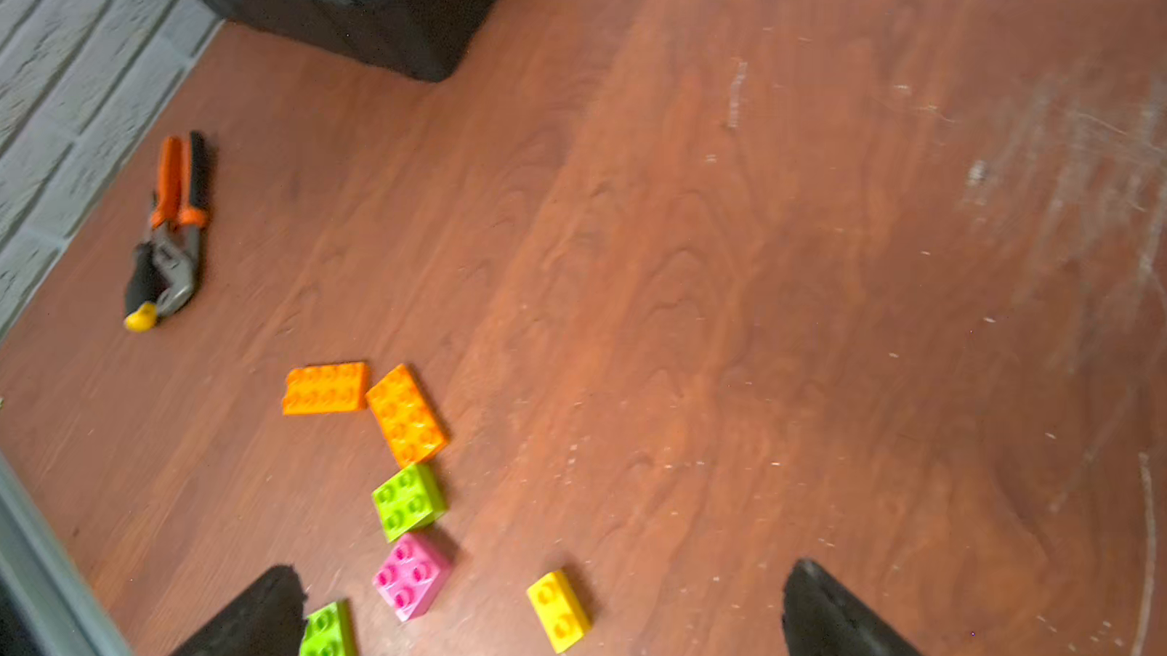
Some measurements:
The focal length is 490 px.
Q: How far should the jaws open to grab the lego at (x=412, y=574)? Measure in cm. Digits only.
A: 3.8
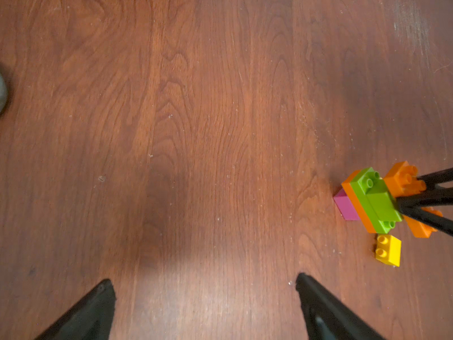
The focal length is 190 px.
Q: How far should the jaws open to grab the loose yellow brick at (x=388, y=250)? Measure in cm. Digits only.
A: 3.3
